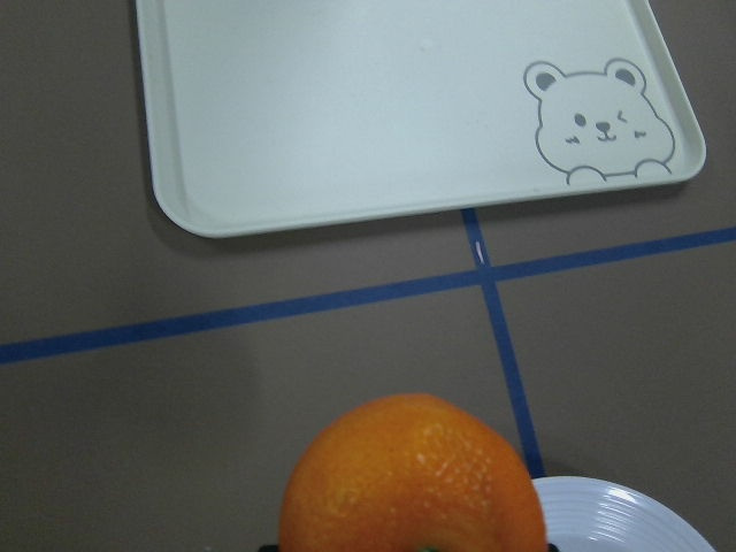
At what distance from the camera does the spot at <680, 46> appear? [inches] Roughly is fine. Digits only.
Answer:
17
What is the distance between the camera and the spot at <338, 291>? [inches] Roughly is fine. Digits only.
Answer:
12
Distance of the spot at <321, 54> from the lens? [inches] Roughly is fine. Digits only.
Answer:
14
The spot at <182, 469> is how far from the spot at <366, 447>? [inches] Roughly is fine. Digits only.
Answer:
7
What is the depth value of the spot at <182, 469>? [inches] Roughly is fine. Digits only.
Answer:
11
